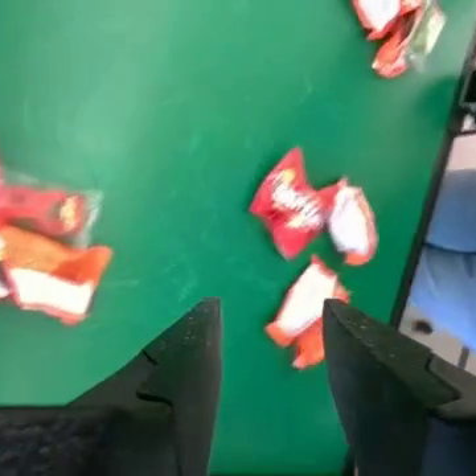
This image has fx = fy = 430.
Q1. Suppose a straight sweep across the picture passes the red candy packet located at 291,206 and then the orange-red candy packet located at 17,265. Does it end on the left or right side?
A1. Left

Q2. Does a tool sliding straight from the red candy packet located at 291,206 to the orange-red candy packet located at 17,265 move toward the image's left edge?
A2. Yes

